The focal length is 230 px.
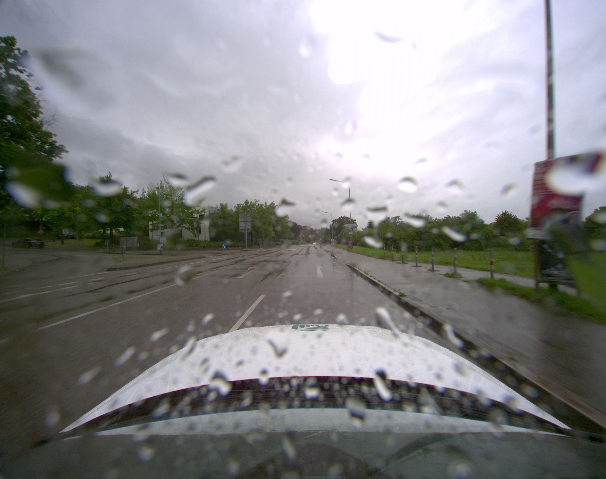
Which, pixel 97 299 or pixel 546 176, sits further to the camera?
pixel 97 299

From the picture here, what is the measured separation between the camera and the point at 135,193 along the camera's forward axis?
4533cm

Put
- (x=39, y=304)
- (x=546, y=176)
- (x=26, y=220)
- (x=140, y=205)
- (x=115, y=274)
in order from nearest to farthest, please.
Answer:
(x=546, y=176) → (x=39, y=304) → (x=115, y=274) → (x=140, y=205) → (x=26, y=220)

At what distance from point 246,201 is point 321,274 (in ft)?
156

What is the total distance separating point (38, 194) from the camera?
15.1m

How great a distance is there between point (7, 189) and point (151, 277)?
13.2 m

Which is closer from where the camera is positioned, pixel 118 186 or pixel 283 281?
pixel 283 281

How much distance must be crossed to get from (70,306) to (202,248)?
138 ft

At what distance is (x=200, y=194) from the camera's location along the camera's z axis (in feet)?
147

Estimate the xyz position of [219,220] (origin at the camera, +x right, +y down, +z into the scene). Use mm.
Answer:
(-18908, -3797, 48833)

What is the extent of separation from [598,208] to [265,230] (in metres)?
81.5

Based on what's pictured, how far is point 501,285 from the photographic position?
5.56 m

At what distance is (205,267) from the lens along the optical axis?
13.5 metres

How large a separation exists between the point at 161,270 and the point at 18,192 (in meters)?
10.8

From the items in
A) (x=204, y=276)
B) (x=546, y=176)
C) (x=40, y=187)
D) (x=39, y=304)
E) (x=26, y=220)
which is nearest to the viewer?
(x=546, y=176)

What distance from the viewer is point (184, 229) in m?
44.9

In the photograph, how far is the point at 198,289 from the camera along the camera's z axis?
716 centimetres

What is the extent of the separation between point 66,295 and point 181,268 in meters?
7.07

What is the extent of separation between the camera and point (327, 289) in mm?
7039

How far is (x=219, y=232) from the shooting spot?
50.1 meters

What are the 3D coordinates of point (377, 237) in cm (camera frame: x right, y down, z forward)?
(1629, -22, 5238)

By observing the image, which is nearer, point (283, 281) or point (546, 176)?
point (546, 176)

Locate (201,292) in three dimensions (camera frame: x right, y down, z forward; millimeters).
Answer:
(-3114, 1573, 6679)
